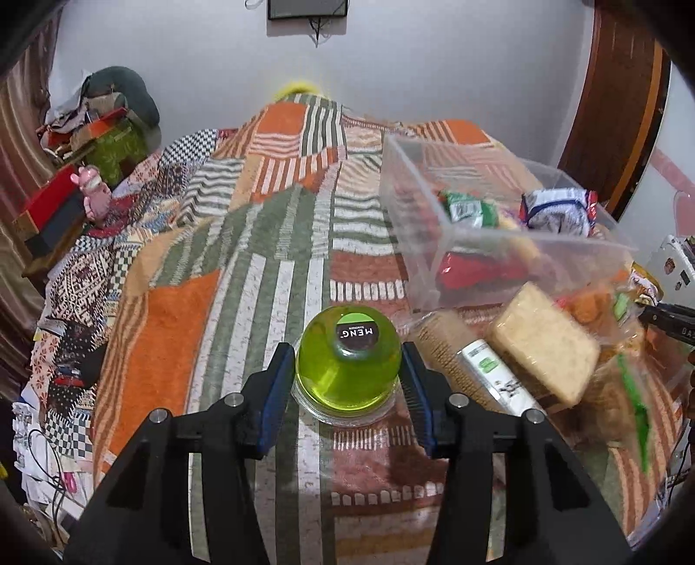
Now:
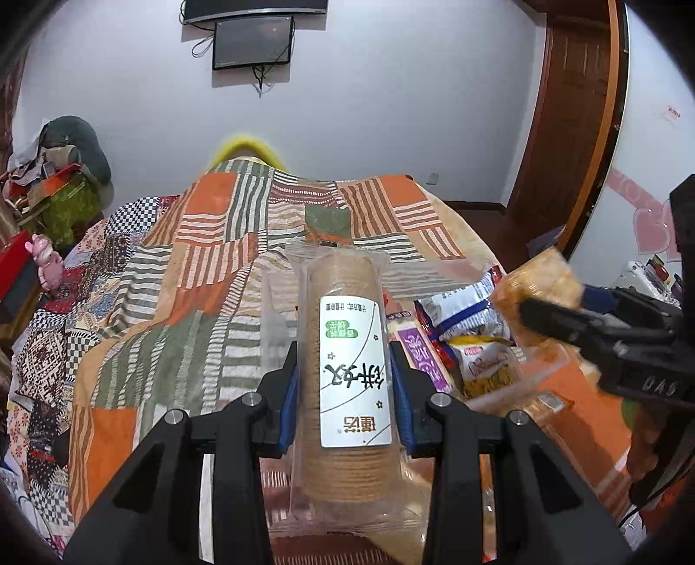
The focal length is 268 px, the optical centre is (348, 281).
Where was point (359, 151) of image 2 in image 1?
[413, 105]
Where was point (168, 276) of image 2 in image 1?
[242, 181]
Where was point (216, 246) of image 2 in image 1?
[291, 159]
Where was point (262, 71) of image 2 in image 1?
[319, 23]
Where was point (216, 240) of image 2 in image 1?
[292, 155]
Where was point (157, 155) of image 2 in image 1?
[208, 100]
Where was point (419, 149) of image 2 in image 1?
[472, 109]
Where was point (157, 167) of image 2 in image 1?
[208, 111]
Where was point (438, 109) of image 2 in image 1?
[491, 73]
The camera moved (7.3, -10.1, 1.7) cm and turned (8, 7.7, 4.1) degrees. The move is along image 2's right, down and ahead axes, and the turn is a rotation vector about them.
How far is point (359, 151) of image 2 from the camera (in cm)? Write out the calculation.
Match in image 1: (413, 105)
Lens distortion: too large to triangulate
Estimated depth: about 150.9 cm
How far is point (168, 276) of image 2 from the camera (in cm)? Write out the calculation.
Match in image 1: (242, 181)
Lens distortion: too large to triangulate
Estimated depth: about 43.4 cm
